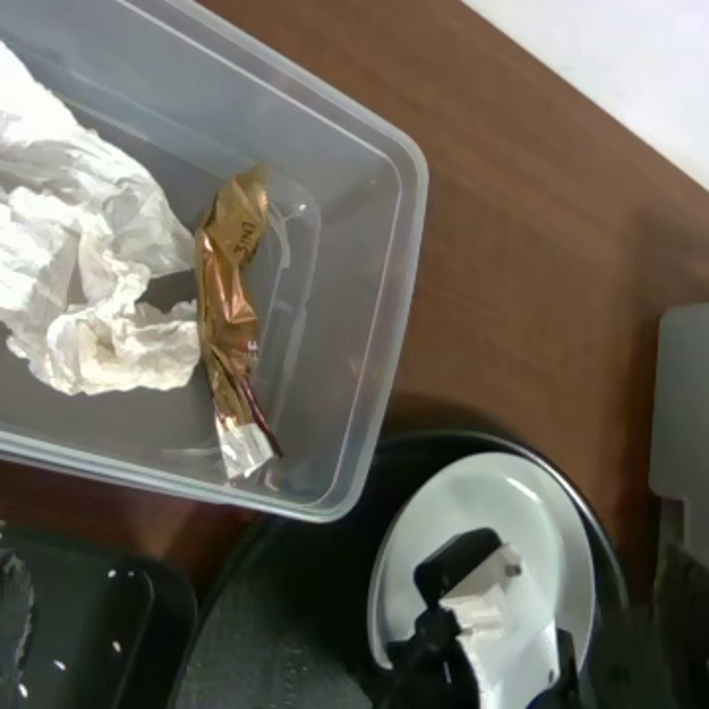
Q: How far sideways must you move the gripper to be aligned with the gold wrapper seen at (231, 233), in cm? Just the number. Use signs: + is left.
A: +6.0
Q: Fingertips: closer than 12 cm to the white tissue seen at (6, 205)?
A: no
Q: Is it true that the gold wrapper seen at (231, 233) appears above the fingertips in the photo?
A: yes
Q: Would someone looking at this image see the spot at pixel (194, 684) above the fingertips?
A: no
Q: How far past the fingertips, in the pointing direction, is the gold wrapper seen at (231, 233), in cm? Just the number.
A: 25.1
